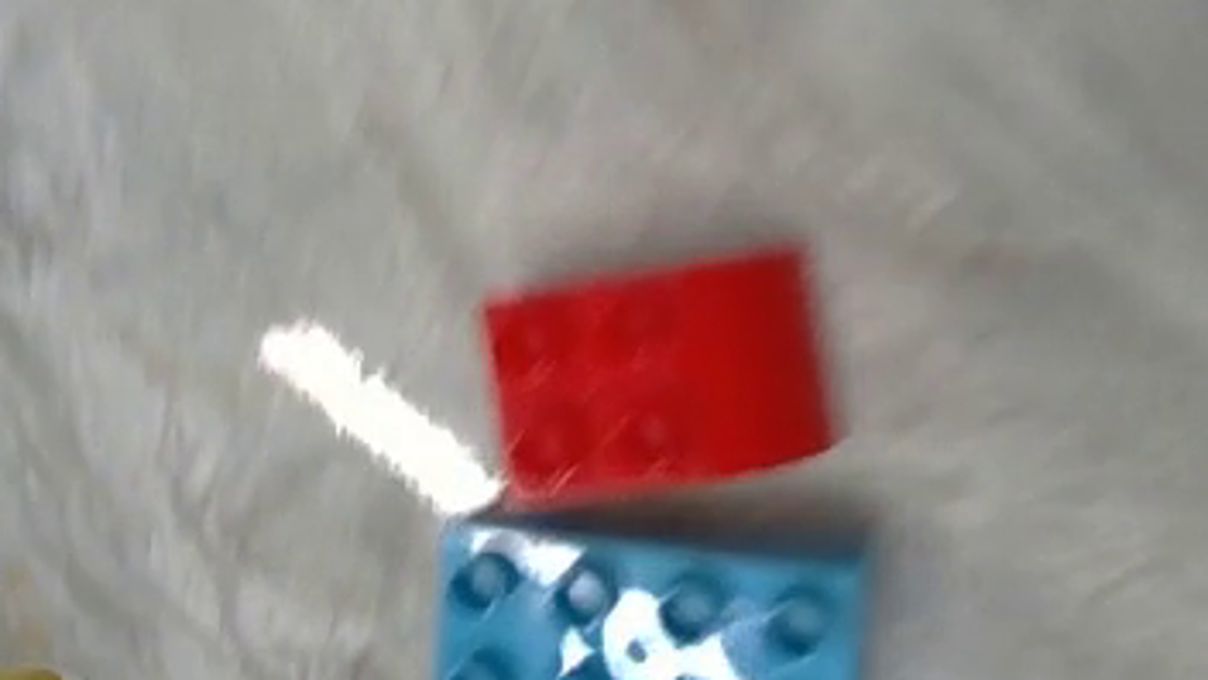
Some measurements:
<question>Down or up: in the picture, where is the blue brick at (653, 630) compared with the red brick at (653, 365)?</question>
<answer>Down</answer>
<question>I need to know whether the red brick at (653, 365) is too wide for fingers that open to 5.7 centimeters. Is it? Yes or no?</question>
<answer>No</answer>
